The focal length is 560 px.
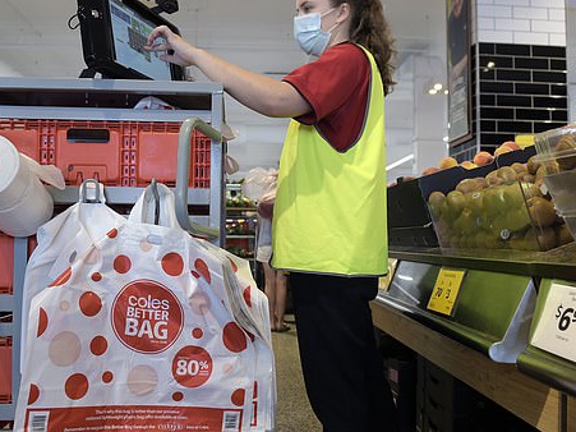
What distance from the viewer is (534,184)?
53.6 inches

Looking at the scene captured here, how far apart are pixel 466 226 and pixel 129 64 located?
110cm

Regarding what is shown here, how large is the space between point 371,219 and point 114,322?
2.35 ft

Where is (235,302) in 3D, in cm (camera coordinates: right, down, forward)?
(-11, 18, 113)

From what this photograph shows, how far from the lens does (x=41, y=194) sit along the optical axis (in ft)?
4.01

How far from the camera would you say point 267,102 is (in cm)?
135

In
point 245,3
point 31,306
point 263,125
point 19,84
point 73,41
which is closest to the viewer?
point 31,306

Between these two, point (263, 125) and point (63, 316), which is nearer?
point (63, 316)

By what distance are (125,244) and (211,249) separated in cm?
18

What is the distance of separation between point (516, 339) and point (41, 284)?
970 mm

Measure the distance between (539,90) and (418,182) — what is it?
2.63 metres

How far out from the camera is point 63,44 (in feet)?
31.9

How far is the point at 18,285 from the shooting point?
1.31 m

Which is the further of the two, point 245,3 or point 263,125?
point 263,125

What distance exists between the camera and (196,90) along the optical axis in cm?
137

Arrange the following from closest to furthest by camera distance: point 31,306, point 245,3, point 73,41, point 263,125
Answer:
1. point 31,306
2. point 245,3
3. point 73,41
4. point 263,125

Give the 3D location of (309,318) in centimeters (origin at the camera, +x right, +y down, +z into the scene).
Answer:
(6, 28, 150)

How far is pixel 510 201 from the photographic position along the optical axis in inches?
57.4

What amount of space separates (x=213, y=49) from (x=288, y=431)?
27.6ft

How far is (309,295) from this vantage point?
150cm

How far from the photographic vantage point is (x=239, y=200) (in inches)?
293

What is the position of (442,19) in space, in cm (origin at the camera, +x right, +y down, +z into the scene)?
(240, -304, 873)

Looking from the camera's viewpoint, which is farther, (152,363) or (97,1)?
(97,1)
